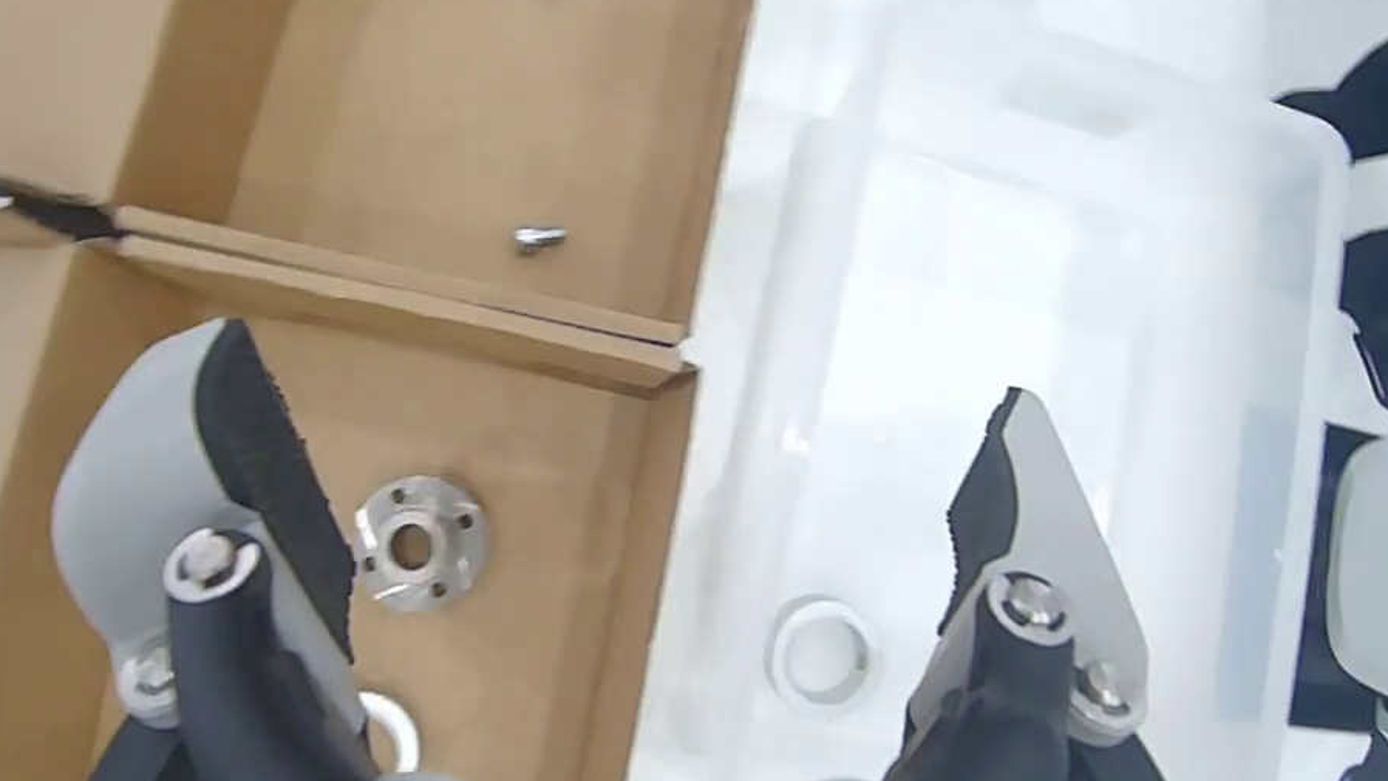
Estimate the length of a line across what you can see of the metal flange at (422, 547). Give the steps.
Actual span ≈ 5.6 cm
Edges: (416, 475), (428, 610)
Span in the image = √((428 - 416)² + (610 - 475)²) = 136 px
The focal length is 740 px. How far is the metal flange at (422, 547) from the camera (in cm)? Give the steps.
Distance = focal length · actual span / span in the image = 740 · 5.6 / 136 = 30.5 cm
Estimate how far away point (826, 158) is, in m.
0.35
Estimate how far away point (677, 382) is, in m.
0.29
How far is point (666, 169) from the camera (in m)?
0.34
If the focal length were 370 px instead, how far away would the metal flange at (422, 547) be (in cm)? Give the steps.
Distance = focal length · actual span / span in the image = 370 · 5.6 / 136 = 15.2 cm
